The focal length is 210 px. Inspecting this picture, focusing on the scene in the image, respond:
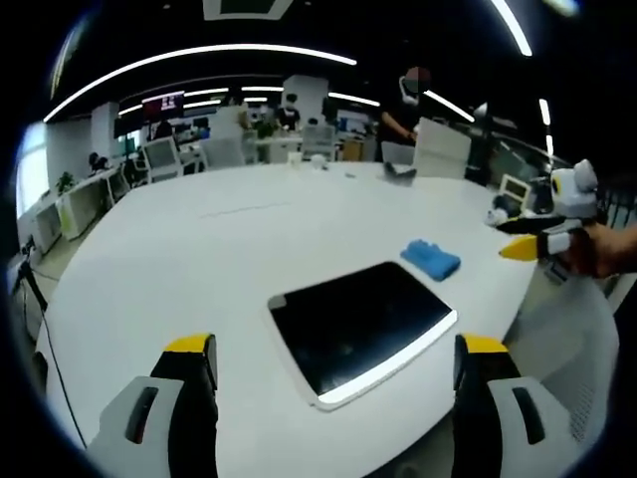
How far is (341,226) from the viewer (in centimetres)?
49.0

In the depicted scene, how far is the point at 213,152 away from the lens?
1748 millimetres

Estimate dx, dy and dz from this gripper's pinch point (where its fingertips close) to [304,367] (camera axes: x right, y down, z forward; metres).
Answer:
(-0.024, 0.080, 0.069)

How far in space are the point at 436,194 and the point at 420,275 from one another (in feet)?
2.240

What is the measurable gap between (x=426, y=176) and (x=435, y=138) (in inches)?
10.55

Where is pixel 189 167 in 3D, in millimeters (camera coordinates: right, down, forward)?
(-1574, -848, 1882)

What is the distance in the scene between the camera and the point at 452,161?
4.272 ft

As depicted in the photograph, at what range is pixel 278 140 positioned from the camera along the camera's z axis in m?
2.789

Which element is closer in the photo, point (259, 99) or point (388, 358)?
point (388, 358)

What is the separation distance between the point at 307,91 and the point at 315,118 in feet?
2.751

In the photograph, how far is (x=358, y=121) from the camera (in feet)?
16.862

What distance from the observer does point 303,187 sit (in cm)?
74.0

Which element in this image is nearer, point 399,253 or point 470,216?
point 399,253

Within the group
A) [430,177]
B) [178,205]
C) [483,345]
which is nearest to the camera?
[483,345]

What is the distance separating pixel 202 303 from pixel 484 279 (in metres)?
0.511

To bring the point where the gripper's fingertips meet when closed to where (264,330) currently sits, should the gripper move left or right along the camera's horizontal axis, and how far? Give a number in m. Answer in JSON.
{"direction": "left", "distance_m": 0.077}

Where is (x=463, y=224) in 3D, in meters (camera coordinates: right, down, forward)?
(0.441, -0.062, 0.596)

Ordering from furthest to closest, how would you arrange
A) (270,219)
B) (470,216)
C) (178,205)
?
(470,216) → (178,205) → (270,219)

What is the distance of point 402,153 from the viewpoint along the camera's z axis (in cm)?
151.7

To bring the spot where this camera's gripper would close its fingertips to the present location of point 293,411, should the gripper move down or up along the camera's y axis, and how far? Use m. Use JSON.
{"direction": "down", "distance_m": 0.109}

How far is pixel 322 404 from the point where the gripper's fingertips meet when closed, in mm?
110

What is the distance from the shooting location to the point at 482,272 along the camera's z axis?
14.56 inches

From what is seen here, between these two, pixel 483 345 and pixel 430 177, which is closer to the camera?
pixel 483 345

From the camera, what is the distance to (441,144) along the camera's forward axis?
3.819ft

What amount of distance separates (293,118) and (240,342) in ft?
15.929

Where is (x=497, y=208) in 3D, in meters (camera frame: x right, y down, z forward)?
(0.736, -0.152, 0.704)

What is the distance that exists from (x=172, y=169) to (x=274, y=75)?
14.695ft
